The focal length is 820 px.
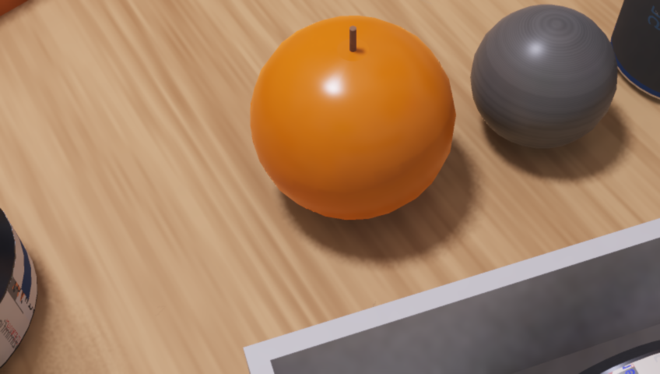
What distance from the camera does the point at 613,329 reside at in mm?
292

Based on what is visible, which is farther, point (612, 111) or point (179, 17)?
point (179, 17)

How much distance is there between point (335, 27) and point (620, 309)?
141mm

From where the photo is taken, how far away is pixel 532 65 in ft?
1.034

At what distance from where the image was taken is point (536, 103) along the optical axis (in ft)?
1.043

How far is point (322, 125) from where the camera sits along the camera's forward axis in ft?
0.934

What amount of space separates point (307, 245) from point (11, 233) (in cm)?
11.2

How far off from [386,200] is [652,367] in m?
0.112

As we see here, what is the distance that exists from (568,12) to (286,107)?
0.122 metres

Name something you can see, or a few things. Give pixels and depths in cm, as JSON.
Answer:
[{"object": "ball", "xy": [544, 76], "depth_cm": 31.4}]

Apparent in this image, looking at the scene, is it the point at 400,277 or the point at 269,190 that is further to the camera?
the point at 269,190

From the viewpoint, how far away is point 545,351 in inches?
11.32

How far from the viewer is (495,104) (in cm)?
32.9

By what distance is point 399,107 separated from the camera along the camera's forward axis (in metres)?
0.286

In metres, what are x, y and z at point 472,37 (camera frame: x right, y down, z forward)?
(0.069, -0.073, 0.400)

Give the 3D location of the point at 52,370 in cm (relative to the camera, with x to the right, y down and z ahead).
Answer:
(-10.2, 6.7, 30.1)

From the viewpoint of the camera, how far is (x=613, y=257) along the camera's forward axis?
243 mm
